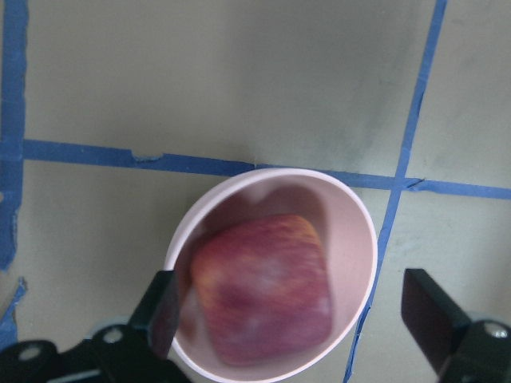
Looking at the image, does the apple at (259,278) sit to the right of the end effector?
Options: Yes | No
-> No
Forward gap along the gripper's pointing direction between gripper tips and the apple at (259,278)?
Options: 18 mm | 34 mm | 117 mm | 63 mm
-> 18 mm
